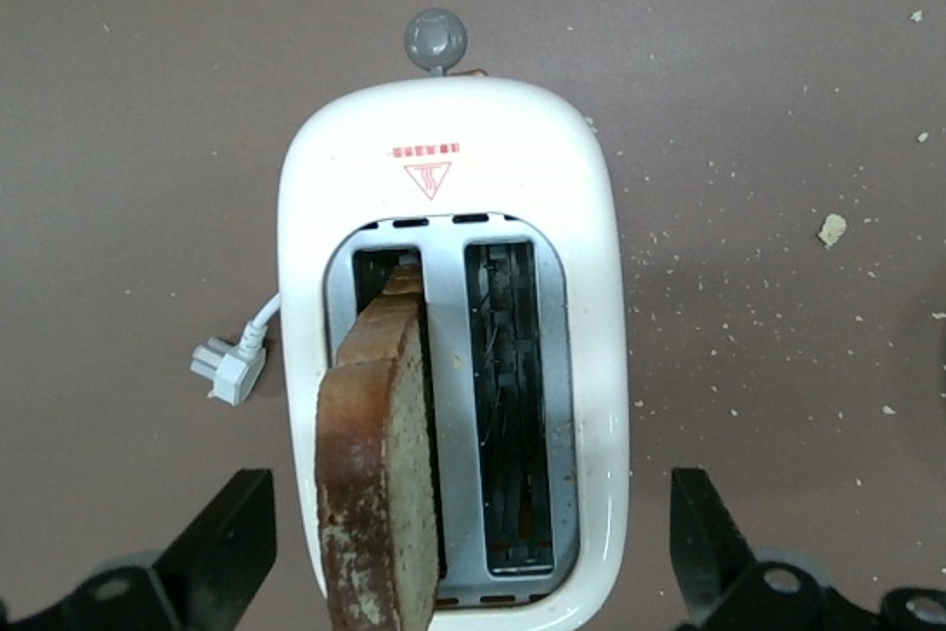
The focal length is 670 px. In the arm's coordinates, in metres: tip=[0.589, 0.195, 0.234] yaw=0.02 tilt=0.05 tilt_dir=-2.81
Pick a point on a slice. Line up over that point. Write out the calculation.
Slice: at (375, 474)
Where the gripper would land: (503, 361)
Gap right in the image ~ -0.027 m
Gap up in the image ~ -0.003 m
Image right, in the arm's axes = (cos(yaw), sin(yaw)) = (cos(0.02), sin(0.02)) = (1.000, 0.020)
Image up, in the arm's axes = (-sin(yaw), cos(yaw)) = (-0.020, 1.000)
Move = gap right * image right + gap up * image up = -0.027 * (1.000, 0.020) + (-0.003) * (-0.020, 1.000) = (-0.027, -0.004) m
New position = tip + move = (0.589, 0.195) + (-0.027, -0.004) = (0.562, 0.191) m
Length of the move = sqrt((-0.027)**2 + (-0.004)**2) = 0.027 m
Lined up already (within 0.02 m)? 0.027 >= 0.02, so no
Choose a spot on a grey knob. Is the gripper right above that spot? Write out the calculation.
Grey knob: at (435, 39)
Where the gripper would land: (503, 361)
Gap right in the image ~ -0.023 m
Gap up in the image ~ 0.124 m
Image right, in the arm's axes = (cos(yaw), sin(yaw)) = (cos(0.02), sin(0.02)) = (1.000, 0.020)
Image up, in the arm's axes = (-sin(yaw), cos(yaw)) = (-0.020, 1.000)
Move = gap right * image right + gap up * image up = -0.023 * (1.000, 0.020) + 0.124 * (-0.020, 1.000) = (-0.025, 0.124) m
New position = tip + move = (0.589, 0.195) + (-0.025, 0.124) = (0.564, 0.319) m
Length of the move = sqrt((-0.025)**2 + 0.124**2) = 0.126 m
Lined up (within 0.02 m)? 0.126 >= 0.02, so no
